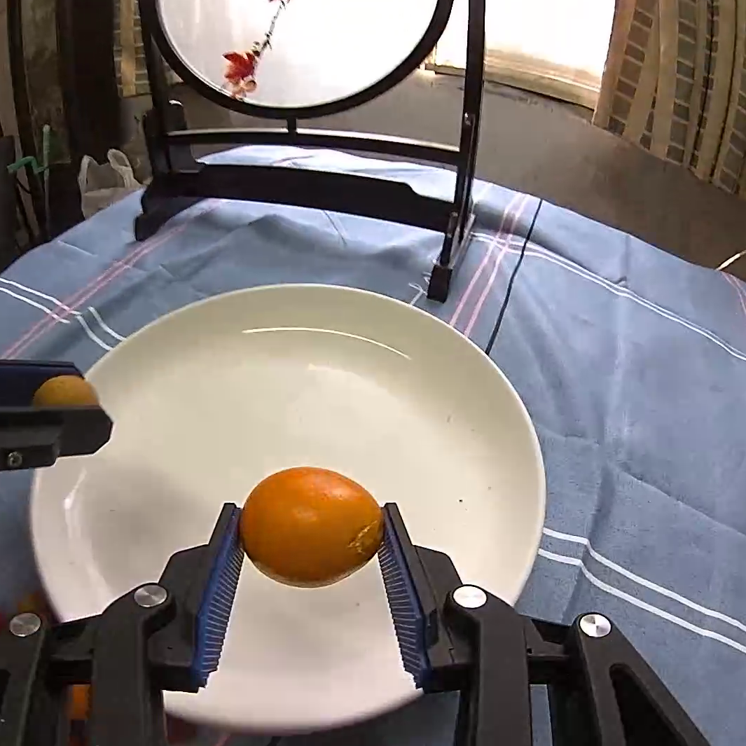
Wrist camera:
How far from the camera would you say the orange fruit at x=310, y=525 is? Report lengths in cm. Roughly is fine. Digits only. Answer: 10
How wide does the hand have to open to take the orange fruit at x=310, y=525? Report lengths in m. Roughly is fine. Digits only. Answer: 0.04
